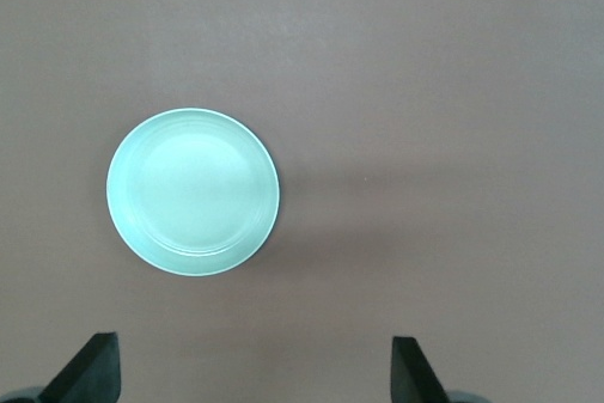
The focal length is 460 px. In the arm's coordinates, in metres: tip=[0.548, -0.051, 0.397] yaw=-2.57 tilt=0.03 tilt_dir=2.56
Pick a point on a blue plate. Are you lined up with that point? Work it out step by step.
Blue plate: at (193, 182)
Where the gripper would land: (273, 182)
Offset right in the image ~ -0.096 m
Offset up in the image ~ -0.003 m
Image right, in the arm's axes = (cos(yaw), sin(yaw)) = (cos(-2.57), sin(-2.57)) = (-0.841, -0.541)
Image up, in the arm's axes = (-sin(yaw), cos(yaw)) = (0.541, -0.841)
Move = offset right * image right + offset up * image up = -0.096 * (-0.841, -0.541) + (-0.003) * (0.541, -0.841) = (0.079, 0.054) m
New position = tip + move = (0.548, -0.051) + (0.079, 0.054) = (0.627, 0.003) m
Distance to move = sqrt(0.079**2 + 0.054**2) = 0.096 m
Lined up (within 0.02 m)? 0.096 >= 0.02, so no
